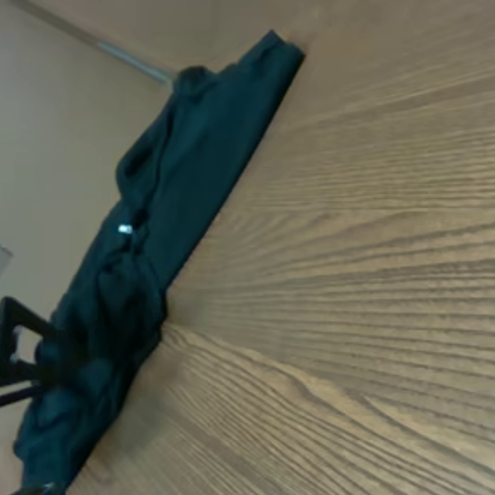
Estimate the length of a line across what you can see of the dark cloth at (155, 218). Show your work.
Actual size ≈ 56.6 cm
Edges: (22, 478), (234, 65)
Apparent size = √((234 - 22)² + (478 - 65)²) = 464 px
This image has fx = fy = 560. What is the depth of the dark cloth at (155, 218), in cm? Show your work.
Depth = focal length × actual size / apparent size = 560 × 56.6 / 464 = 68.3 cm
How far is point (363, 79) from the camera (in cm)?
46.2
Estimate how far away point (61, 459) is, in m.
0.628
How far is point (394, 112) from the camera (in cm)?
41.2
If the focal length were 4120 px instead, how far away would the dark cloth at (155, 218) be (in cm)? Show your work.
Depth = focal length × actual size / apparent size = 4120 × 56.6 / 464 = 502.6 cm
